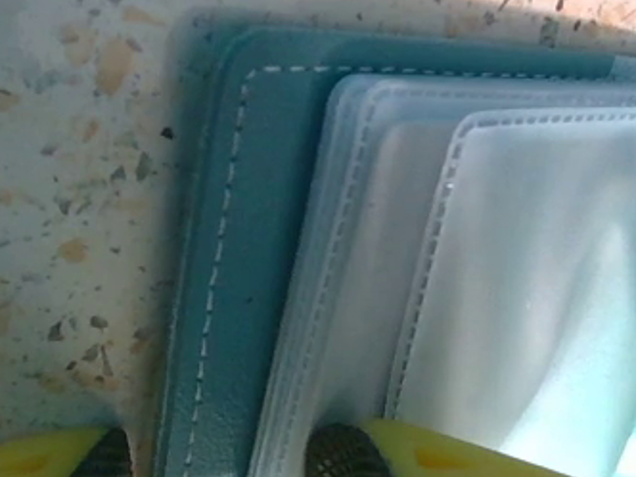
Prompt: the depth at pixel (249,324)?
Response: 90mm.

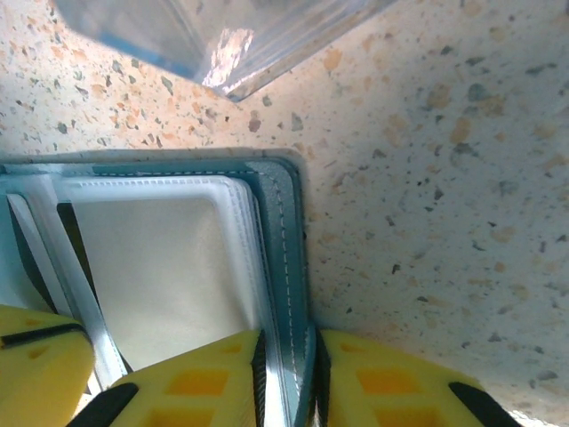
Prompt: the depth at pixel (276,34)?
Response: 67mm.

